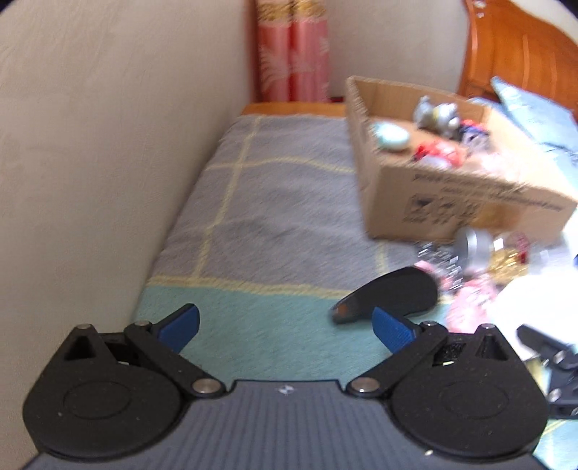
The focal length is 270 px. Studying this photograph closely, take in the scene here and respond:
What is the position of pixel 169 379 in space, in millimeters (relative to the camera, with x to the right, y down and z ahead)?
(-33, 38, 64)

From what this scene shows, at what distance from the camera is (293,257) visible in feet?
0.696

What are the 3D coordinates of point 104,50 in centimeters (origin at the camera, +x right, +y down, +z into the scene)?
(-12.0, -12.7, 11.3)

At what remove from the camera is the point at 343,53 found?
3.345 ft

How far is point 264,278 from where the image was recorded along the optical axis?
200 mm

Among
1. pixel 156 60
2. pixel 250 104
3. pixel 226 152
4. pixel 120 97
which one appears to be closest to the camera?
pixel 120 97

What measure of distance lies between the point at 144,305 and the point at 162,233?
0.072 metres

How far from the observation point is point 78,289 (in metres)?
0.123

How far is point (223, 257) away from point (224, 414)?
16.9 cm

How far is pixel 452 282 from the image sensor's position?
0.187 metres

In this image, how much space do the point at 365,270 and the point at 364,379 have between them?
0.148 meters

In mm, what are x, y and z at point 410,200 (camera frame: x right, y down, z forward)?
(92, -31, 183)

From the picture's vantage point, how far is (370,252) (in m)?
0.214

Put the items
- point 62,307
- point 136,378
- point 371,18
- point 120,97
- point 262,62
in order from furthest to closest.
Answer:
point 371,18, point 262,62, point 120,97, point 62,307, point 136,378

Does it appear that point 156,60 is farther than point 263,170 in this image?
No

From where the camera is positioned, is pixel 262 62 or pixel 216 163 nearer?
pixel 216 163

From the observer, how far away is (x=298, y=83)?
1.893 ft

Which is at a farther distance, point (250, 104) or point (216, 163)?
point (250, 104)

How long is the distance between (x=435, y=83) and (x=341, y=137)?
3.980ft

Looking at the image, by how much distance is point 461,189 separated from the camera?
0.169 metres

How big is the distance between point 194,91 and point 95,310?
26.3cm

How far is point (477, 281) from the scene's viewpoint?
164 millimetres

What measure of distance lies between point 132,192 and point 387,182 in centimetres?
18.9
